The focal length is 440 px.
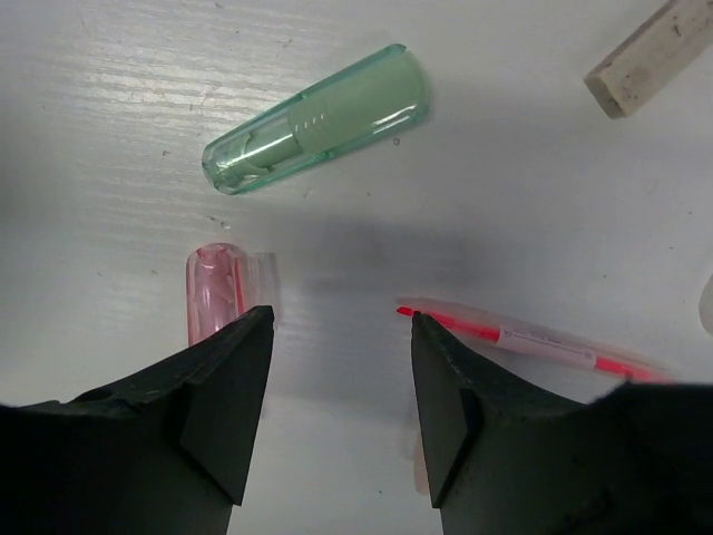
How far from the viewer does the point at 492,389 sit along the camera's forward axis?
8.0 cm

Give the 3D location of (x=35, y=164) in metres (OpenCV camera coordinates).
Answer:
(-0.121, -0.040, 0.163)

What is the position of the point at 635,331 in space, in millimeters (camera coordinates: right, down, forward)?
(129, 28, 201)

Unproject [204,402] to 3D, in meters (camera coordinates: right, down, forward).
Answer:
(-0.031, 0.026, 0.088)

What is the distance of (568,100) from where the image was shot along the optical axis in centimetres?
16.8

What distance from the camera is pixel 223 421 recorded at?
100 millimetres

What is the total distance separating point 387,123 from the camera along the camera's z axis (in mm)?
156

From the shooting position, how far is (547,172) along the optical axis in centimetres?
17.6

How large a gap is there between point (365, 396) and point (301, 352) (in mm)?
37

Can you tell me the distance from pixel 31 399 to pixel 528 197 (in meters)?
0.23

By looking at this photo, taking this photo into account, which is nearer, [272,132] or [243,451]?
[243,451]

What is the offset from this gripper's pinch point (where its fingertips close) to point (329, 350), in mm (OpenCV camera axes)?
(-6, 18, 45)

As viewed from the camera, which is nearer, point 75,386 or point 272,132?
point 272,132

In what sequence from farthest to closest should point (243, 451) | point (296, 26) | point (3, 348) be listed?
point (3, 348)
point (296, 26)
point (243, 451)

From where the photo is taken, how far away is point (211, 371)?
9.1 centimetres

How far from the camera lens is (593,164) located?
0.576ft

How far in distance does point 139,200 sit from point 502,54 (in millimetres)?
149

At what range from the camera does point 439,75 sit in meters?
0.16

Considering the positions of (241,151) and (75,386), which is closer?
(241,151)

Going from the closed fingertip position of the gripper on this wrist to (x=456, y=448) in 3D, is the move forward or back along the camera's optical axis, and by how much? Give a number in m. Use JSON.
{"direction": "back", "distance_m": 0.066}

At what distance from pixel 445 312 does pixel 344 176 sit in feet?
0.24

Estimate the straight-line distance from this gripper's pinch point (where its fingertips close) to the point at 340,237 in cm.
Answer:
4.2

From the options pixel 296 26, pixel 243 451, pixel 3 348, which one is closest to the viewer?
pixel 243 451

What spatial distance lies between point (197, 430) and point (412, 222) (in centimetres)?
12.0

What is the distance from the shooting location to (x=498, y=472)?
0.06 m

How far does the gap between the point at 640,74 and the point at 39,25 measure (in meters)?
0.21

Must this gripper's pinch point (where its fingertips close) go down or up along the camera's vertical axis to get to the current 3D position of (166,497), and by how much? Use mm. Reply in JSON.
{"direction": "down", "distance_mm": 21}
